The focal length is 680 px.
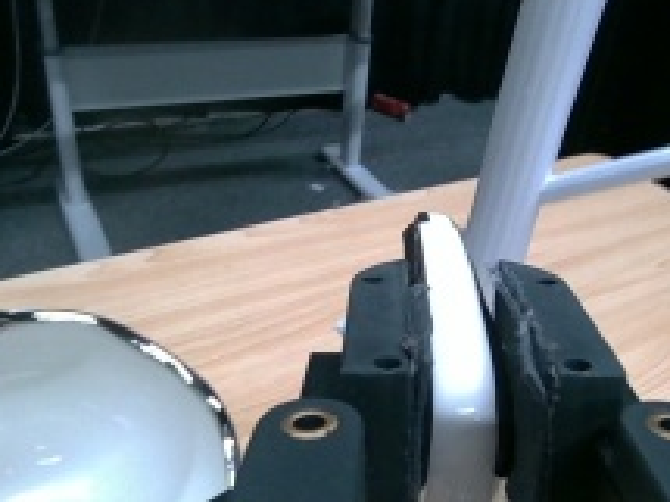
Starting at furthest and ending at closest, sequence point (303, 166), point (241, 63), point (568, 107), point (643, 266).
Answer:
point (303, 166), point (241, 63), point (643, 266), point (568, 107)

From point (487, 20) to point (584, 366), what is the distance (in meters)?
2.569

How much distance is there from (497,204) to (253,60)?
1.611m

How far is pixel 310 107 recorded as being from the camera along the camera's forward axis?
2.304m

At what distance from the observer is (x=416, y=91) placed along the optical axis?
2474 millimetres

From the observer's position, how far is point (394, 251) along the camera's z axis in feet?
1.642

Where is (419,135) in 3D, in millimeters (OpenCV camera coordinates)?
(293, -393, 2318)

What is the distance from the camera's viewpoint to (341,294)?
451mm

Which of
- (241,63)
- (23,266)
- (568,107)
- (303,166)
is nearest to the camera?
(568,107)

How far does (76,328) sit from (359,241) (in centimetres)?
28.3

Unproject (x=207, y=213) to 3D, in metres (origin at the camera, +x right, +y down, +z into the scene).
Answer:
(-0.322, -0.094, 1.758)

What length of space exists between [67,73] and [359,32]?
2.269 feet

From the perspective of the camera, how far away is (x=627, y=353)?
1.382 feet

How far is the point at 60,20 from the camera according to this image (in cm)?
167.0

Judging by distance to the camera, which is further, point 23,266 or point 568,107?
point 23,266

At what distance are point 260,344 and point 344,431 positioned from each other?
34.1cm

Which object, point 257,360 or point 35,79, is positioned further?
point 35,79

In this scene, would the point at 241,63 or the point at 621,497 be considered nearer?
the point at 621,497

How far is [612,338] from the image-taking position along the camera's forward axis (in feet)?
1.427

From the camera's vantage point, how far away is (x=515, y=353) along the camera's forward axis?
0.086 m

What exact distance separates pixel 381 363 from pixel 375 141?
218.9cm

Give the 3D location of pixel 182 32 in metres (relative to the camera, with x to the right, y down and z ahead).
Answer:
(-0.394, -0.569, 1.819)

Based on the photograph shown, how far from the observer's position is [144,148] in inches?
79.96
